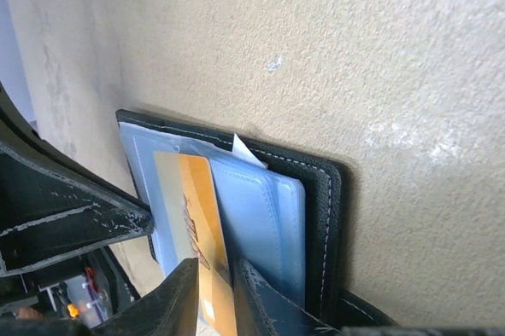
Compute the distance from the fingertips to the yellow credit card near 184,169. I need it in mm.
43
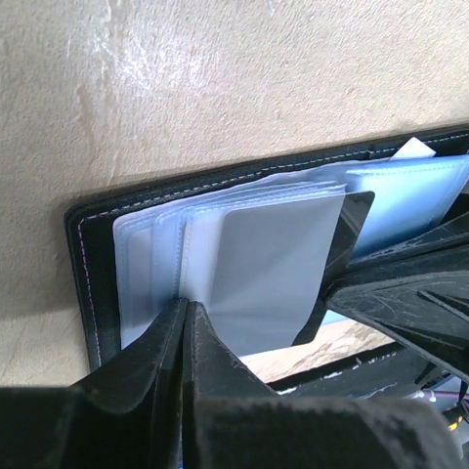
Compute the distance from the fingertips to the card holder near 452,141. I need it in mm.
118
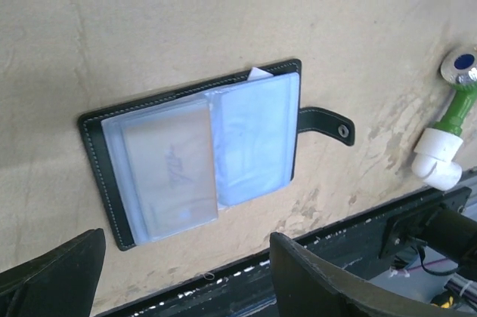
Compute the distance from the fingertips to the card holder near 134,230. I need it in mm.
84
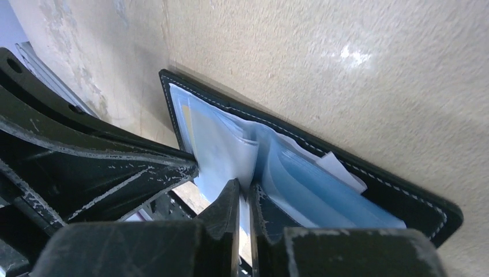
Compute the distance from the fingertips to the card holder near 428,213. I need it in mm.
90
